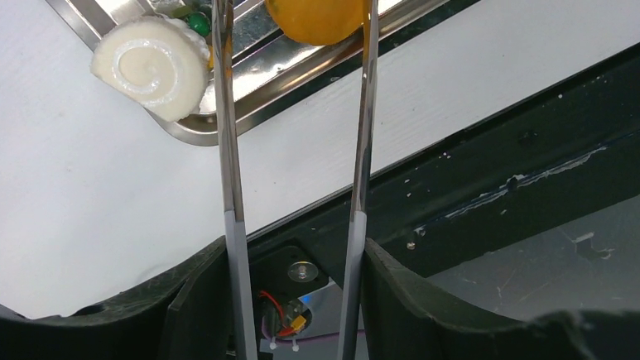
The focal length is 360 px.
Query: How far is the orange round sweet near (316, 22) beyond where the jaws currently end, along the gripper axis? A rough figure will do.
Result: Roughly 12 cm.
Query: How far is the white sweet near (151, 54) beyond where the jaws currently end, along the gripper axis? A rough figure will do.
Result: Roughly 11 cm.
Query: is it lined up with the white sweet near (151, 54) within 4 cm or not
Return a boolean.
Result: False
